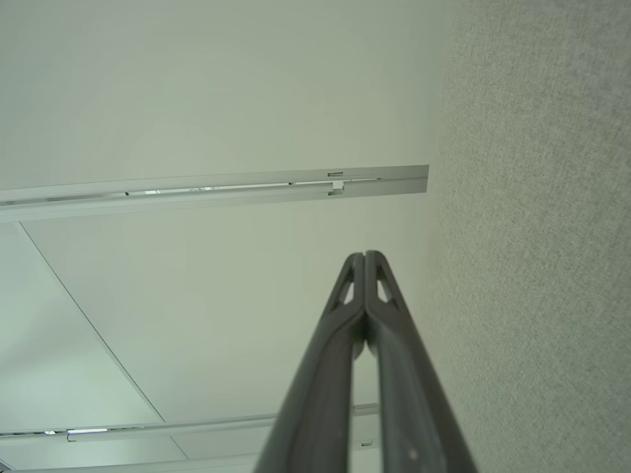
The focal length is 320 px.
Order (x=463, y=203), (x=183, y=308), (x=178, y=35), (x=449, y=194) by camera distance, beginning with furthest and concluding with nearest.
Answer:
(x=183, y=308)
(x=178, y=35)
(x=449, y=194)
(x=463, y=203)

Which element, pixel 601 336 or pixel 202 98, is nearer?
pixel 601 336

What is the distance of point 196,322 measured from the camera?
3.287 feet

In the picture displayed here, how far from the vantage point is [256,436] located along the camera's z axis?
134.0cm

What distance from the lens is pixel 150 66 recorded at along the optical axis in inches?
25.44

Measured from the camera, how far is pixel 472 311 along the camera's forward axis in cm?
27.5

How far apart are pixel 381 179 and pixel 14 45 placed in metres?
0.76

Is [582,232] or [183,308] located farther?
[183,308]

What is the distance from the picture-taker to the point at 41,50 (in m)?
0.64

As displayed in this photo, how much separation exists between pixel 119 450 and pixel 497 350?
1709 mm

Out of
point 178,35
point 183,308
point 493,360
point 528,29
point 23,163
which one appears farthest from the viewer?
point 183,308

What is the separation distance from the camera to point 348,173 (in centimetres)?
75.0

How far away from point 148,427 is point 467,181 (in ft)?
5.02

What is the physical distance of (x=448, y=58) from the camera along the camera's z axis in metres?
0.32

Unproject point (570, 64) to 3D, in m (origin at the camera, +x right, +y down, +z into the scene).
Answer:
(0.127, -0.086, 0.144)

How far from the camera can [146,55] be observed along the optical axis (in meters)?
0.64

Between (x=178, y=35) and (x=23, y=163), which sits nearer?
(x=178, y=35)

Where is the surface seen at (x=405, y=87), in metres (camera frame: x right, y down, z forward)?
(0.181, -0.303, 0.639)

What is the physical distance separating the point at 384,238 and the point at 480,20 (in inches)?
25.06

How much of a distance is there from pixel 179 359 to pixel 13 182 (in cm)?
65.3

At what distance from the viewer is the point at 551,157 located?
0.16 m

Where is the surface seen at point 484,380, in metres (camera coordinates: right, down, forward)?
(0.143, 0.124, 0.261)

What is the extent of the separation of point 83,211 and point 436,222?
80.5 cm
